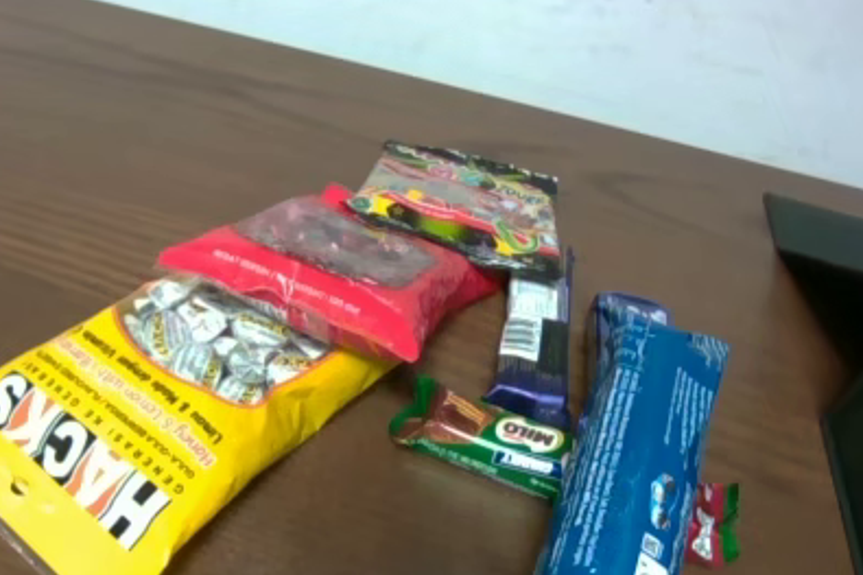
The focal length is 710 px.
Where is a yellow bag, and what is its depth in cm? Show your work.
Location: (103, 442)
Edges: (5, 531), (243, 305)
Size in the image = √((243 - 5)² + (531 - 305)²) = 328 px
True size ≈ 11.9 cm
Distance = focal length × true size / size in the image = 710 × 11.9 / 328 = 25.8 cm
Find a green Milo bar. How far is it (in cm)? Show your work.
Location: (481, 438)
Edges: (470, 468), (493, 409)
Size in the image = √((493 - 470)² + (468 - 409)²) = 63 px
True size ≈ 2.6 cm
Distance = focal length × true size / size in the image = 710 × 2.6 / 63 = 29.3 cm
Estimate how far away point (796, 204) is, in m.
0.507
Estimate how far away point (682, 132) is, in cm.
57.4
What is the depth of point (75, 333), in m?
0.276
